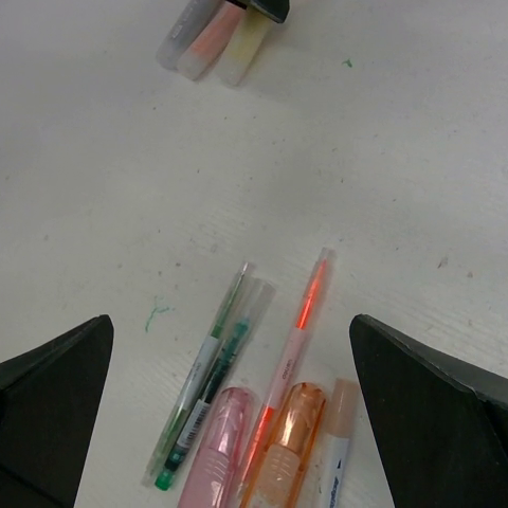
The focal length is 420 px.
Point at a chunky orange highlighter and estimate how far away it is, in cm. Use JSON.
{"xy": [273, 487], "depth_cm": 22.1}
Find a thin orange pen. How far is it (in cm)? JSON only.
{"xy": [315, 290], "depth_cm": 25.4}
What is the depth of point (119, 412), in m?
0.28
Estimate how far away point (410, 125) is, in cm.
26.5
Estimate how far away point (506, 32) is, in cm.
25.9
